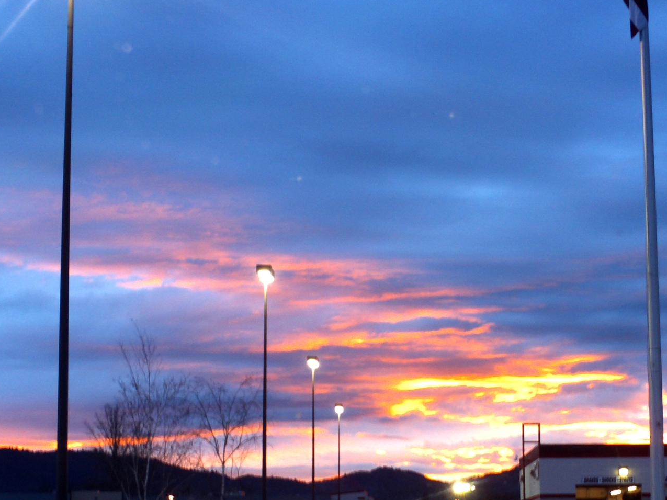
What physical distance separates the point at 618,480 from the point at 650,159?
35578 mm

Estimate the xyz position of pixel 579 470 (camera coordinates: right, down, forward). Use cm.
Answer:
(1257, 1127, 5407)

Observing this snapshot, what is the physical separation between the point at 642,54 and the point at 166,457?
29778 millimetres

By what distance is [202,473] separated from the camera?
58351 millimetres

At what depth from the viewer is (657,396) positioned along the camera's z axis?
21.0m

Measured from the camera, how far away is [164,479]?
46.8 metres

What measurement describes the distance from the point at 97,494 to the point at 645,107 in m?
19.7

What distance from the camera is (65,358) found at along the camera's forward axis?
17.6 metres

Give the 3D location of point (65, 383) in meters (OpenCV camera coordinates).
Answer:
(-4.37, 2.18, 17.48)

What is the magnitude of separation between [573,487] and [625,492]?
2.80m

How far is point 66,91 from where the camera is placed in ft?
62.3

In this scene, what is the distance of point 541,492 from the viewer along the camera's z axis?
175 feet

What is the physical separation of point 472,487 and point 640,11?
111 ft

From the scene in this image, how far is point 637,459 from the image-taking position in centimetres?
5431

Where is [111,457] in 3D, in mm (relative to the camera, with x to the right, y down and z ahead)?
(-11746, 10993, 56677)

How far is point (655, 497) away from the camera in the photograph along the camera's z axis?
821 inches

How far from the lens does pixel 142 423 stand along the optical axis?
45284 millimetres
